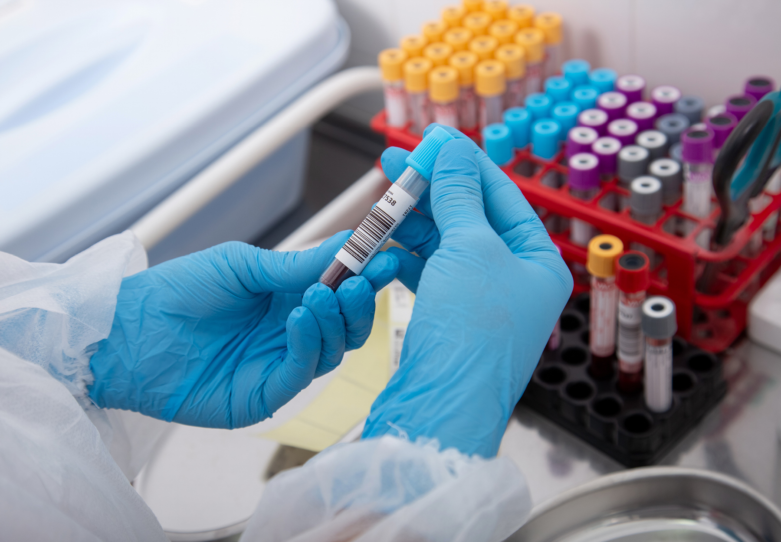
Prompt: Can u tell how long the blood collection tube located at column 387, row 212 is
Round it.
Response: 0.08m

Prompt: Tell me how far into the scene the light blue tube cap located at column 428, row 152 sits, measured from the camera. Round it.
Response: 0.42m

